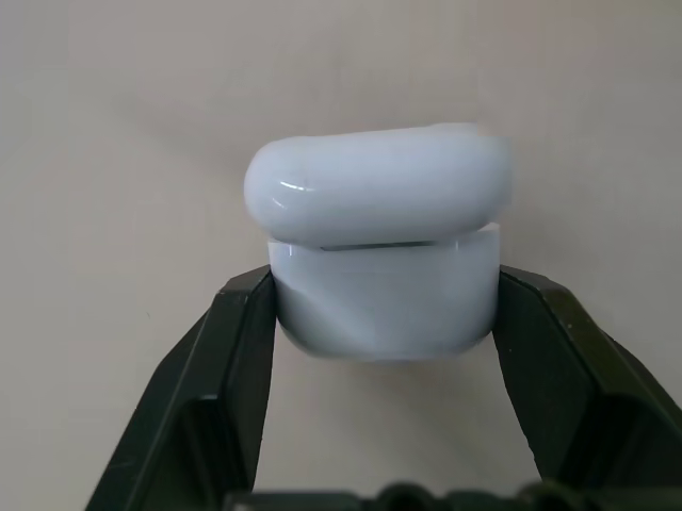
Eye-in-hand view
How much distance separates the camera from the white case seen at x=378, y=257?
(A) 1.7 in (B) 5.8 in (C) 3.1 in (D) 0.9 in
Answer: (C) 3.1 in
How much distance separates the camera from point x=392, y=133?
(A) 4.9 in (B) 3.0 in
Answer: (B) 3.0 in
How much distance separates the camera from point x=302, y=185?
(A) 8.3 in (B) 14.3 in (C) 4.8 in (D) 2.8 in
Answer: (D) 2.8 in
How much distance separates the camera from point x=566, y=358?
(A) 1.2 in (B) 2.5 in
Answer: (B) 2.5 in
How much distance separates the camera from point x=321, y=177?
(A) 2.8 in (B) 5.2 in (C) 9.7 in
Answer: (A) 2.8 in
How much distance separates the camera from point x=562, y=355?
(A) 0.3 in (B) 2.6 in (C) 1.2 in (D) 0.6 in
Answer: (B) 2.6 in
